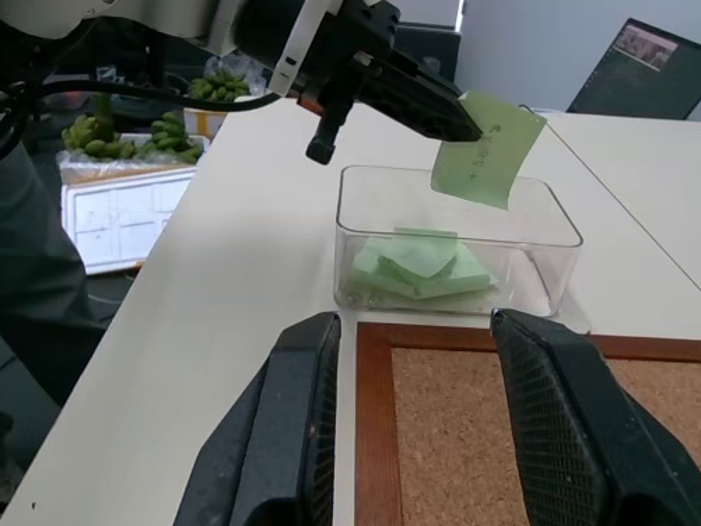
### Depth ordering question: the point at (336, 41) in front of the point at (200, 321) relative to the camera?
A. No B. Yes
B

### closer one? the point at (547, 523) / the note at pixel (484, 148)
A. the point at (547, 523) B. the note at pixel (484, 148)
A

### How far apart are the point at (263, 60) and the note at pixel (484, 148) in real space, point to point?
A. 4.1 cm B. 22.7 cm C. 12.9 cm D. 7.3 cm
C

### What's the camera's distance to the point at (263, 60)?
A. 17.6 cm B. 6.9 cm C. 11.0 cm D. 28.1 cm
D

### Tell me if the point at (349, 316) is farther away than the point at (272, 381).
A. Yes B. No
A

